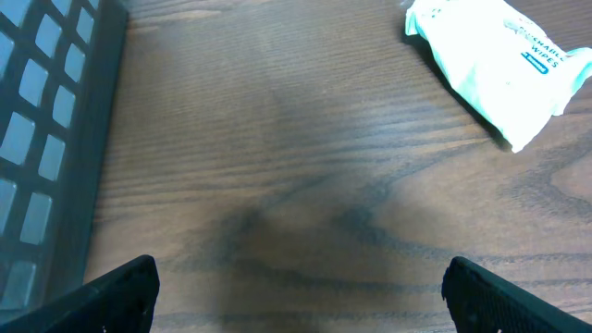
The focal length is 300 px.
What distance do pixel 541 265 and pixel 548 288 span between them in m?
0.011

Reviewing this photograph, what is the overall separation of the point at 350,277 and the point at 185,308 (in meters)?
0.101

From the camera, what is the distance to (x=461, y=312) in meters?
0.082

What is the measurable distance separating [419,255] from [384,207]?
34 mm

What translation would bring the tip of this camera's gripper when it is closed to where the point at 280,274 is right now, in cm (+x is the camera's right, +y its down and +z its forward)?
(-0.9, 3.1, 8.6)

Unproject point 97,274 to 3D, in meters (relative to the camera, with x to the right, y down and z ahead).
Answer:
(-0.133, 0.071, 0.197)

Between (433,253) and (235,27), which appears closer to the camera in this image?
(433,253)

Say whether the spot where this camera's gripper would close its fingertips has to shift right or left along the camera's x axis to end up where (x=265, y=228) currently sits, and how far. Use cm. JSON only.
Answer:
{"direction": "left", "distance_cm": 2.0}

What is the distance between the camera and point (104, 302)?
2.89 inches

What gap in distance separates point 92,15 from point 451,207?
11.53 inches

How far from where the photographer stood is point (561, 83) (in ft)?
0.536

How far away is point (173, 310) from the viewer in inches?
7.16

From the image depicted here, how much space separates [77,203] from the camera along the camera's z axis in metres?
0.195

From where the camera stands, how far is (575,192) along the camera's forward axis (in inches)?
6.84

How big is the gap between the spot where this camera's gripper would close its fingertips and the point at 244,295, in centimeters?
9.9

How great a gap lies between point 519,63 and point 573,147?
0.212ft

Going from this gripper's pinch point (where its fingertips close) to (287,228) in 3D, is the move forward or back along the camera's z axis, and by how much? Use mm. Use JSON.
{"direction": "forward", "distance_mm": 96}

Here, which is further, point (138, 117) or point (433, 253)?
point (138, 117)

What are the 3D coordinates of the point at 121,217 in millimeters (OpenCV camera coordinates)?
(-125, 36, 211)

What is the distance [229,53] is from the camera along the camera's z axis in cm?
25.6

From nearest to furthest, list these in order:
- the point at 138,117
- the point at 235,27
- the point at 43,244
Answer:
1. the point at 43,244
2. the point at 138,117
3. the point at 235,27

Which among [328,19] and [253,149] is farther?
[328,19]

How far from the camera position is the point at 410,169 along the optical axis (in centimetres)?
19.4

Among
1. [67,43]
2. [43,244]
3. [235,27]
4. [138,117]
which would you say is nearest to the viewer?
[43,244]

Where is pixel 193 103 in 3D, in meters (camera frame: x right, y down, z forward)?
(-0.084, -0.052, 0.241)

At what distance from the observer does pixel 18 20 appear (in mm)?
162

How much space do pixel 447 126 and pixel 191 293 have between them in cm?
19.7
